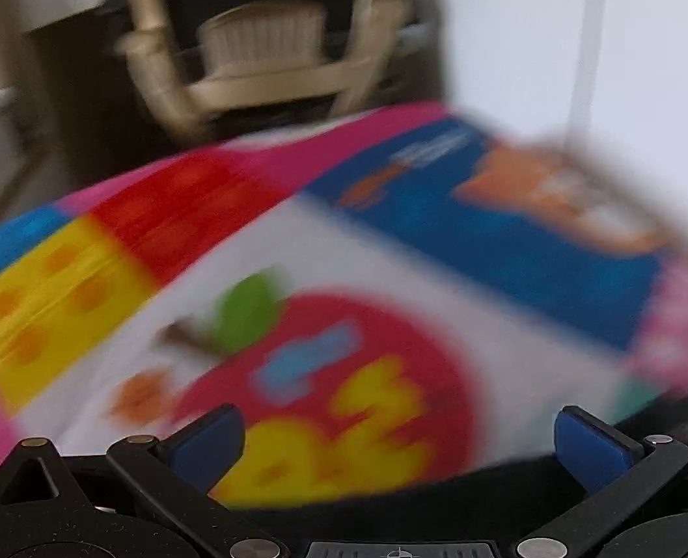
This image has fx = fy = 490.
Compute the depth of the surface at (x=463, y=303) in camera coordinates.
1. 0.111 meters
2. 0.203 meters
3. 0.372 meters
2.
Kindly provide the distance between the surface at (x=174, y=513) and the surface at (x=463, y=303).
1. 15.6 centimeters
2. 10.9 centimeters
1.
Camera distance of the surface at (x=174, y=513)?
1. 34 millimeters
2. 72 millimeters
2.
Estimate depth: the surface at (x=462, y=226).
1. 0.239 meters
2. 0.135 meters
1.
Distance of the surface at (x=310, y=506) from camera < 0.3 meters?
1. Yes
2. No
1.
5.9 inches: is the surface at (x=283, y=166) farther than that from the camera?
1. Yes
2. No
1.
